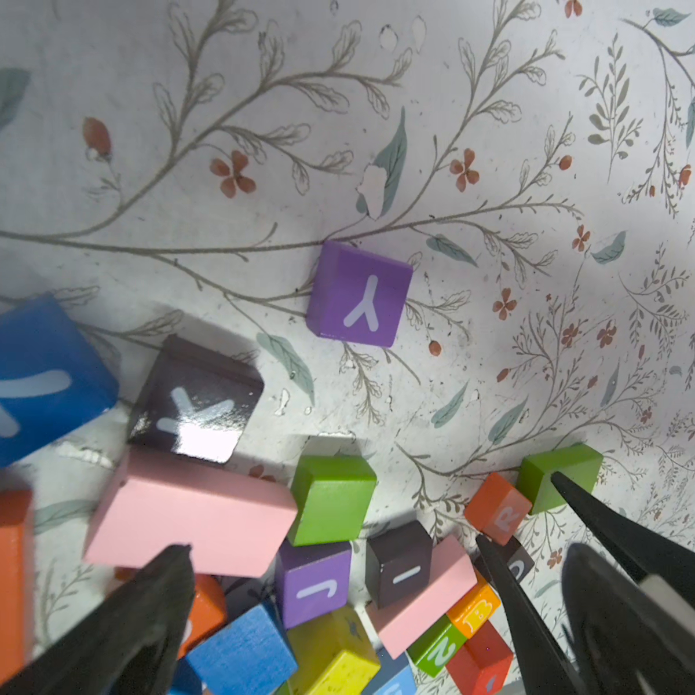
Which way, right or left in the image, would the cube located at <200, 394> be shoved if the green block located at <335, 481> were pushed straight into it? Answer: left
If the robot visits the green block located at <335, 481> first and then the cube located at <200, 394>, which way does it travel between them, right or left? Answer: left
